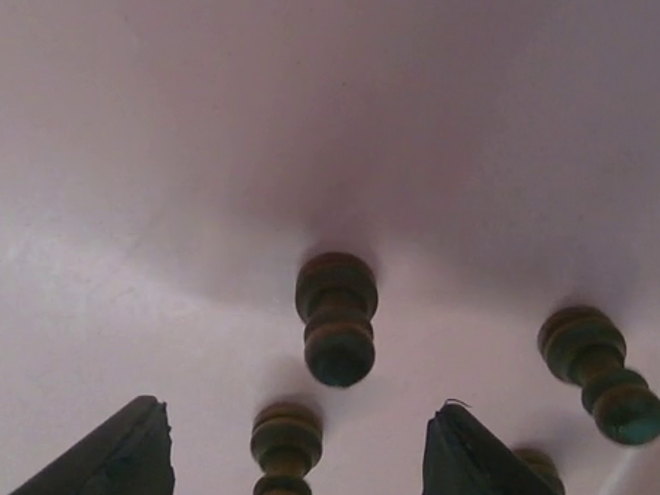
Guess how far the surface at column 306, row 140 is from the lens. (in cm) Number only. 10.4
Which lies at a shorter distance from the camera: the surface at column 522, row 468 or the surface at column 86, row 176? surface at column 522, row 468
Estimate how far from the lens the surface at column 206, row 117 is. (in cm) Number only. 10.2
